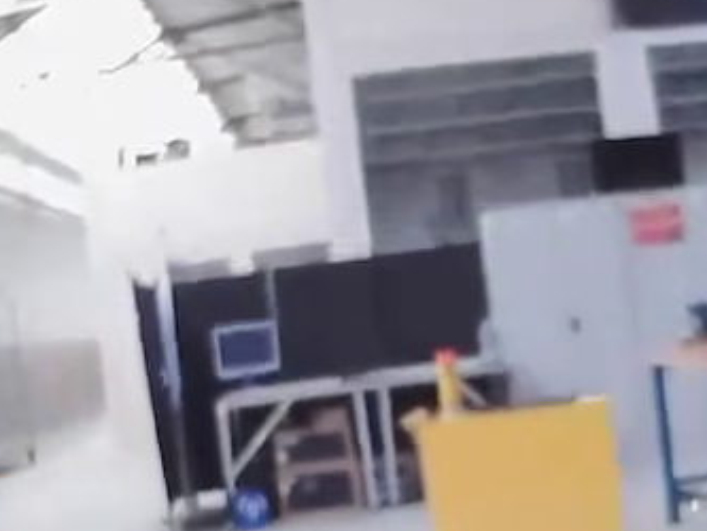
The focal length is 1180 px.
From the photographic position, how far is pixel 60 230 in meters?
9.537

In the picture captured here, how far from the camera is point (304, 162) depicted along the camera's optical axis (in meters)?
8.045

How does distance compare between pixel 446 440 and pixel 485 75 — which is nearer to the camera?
pixel 446 440

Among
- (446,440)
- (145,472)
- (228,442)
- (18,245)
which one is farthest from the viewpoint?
(18,245)

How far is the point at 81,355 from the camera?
31.154 ft

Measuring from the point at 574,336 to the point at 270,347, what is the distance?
173.9 centimetres

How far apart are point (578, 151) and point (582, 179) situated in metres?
0.171

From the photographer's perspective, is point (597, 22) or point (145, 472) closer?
point (597, 22)

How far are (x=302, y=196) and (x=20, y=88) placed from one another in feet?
8.918

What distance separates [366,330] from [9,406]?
10.837 ft

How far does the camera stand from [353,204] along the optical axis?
7.160 m

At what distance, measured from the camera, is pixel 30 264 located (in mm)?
9140

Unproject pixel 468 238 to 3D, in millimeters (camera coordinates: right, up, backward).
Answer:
(690, 161, -7078)

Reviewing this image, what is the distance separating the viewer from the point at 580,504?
3693 millimetres

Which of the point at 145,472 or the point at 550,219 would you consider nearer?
the point at 550,219

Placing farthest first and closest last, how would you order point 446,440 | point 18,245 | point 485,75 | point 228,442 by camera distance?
point 18,245
point 485,75
point 228,442
point 446,440

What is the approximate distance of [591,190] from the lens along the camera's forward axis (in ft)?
22.952

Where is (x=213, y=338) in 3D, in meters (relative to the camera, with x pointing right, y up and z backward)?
(-0.801, -0.411, -6.639)

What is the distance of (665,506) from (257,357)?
2445mm

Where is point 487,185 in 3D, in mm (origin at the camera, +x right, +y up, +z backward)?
(807, 485, -7091)

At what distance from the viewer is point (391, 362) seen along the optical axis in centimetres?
662.0

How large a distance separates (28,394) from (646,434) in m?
4.744

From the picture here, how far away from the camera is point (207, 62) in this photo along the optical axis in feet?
29.755
